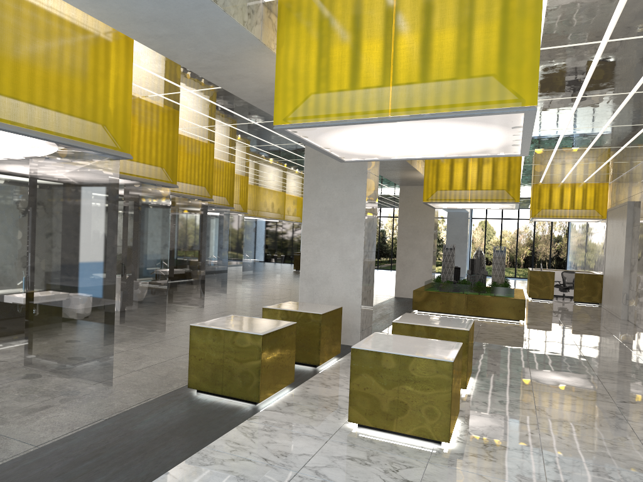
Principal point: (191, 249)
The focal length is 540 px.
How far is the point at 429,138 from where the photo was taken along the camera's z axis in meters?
7.73

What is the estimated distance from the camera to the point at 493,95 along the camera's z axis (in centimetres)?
603

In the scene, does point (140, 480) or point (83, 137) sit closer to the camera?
point (140, 480)

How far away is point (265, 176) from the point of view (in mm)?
28543

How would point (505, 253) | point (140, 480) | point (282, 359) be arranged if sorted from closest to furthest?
point (140, 480)
point (282, 359)
point (505, 253)

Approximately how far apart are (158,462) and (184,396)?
252 centimetres

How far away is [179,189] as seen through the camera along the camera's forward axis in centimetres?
1741

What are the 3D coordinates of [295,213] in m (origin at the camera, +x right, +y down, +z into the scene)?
(8.01, -2.73, 41.17)

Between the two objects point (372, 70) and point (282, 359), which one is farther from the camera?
point (282, 359)

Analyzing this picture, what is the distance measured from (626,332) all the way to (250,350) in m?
16.0

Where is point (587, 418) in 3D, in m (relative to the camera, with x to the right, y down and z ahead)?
(6.15, 2.64, 8.34)

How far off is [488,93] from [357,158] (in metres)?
3.84

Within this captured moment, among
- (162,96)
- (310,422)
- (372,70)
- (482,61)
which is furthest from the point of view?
(162,96)

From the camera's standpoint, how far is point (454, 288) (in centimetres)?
1996

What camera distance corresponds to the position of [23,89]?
703 cm

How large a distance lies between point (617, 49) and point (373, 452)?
25.2 ft

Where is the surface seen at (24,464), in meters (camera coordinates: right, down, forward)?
(-1.87, 2.39, 5.96)

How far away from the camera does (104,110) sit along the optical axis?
843cm

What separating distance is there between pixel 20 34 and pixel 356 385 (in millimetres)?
6493

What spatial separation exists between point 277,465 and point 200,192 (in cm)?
1317

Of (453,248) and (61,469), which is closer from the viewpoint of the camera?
(61,469)

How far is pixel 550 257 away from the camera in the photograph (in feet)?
144

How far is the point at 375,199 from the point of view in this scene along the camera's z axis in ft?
46.5
